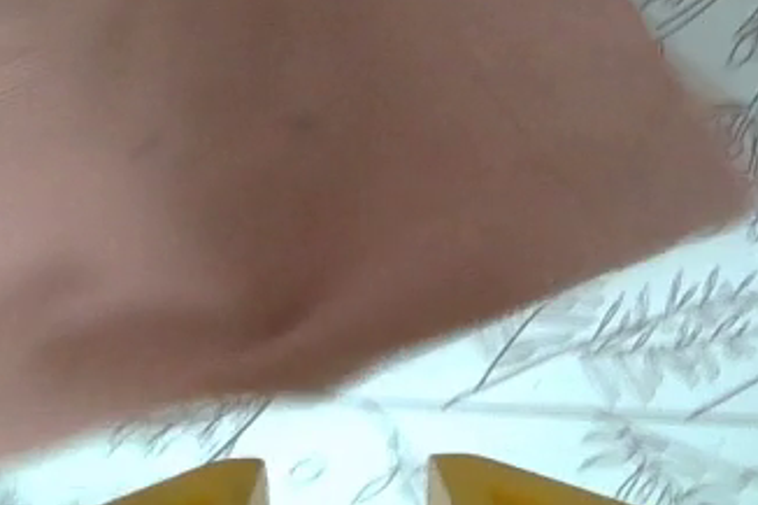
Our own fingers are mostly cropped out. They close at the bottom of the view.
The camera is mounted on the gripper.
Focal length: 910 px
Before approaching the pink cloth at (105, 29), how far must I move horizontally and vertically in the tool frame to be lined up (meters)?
You'd move 0.036 m left and 0.030 m up.
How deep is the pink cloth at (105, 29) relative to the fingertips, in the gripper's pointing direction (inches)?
Estimated 2.6 in.
